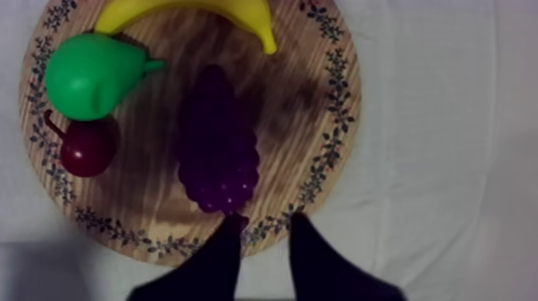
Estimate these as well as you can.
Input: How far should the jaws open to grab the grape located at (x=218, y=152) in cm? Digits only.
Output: 5.9
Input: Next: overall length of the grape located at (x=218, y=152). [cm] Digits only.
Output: 10.9
